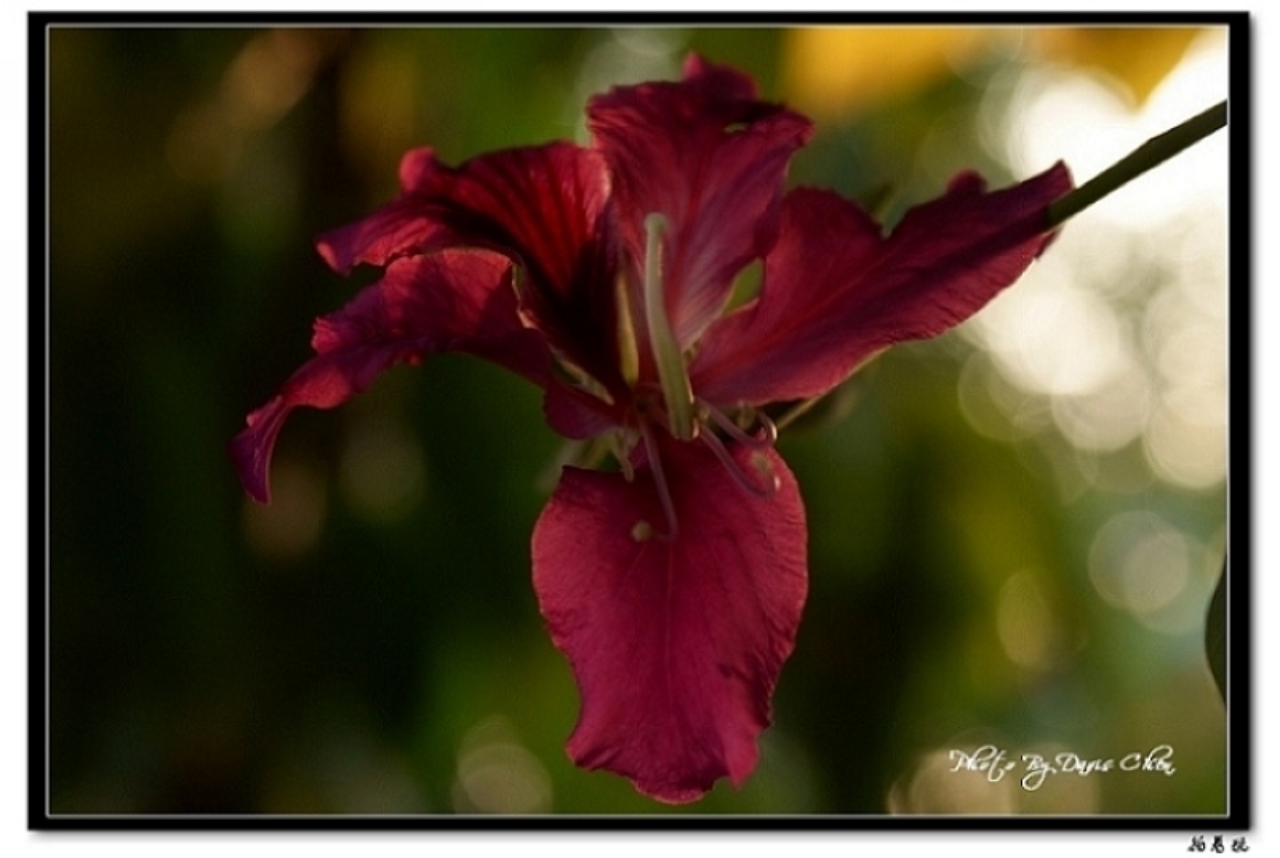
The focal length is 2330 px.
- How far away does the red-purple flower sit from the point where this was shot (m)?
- 0.346 metres
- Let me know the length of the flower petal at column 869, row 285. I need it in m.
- 0.064 metres
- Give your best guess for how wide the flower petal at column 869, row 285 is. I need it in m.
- 0.025 metres
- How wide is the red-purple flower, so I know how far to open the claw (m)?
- 0.108 metres
